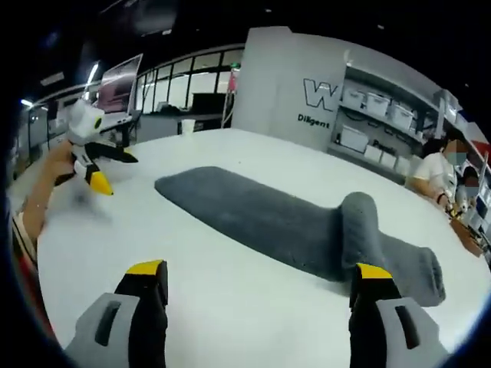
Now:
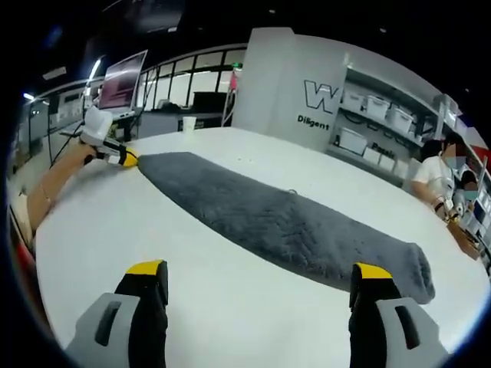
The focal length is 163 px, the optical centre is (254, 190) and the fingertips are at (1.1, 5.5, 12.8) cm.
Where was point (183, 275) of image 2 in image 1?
[185, 276]
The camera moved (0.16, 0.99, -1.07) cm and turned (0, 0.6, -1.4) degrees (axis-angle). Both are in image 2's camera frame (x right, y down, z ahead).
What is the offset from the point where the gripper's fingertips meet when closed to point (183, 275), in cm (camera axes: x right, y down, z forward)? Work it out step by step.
Same point in image 1: (185, 276)
Lens distortion: too large to triangulate
Estimated depth: about 15.0 cm
Right of the camera: about -7.8 cm
Down from the camera: about 9.4 cm
Offset = (right, down, depth) - fingertips = (-7.8, 9.4, 15.0) - (1.1, 5.5, 12.8) = (-8.9, 3.9, 2.2) cm
Would closing now pinch that exact spot? no
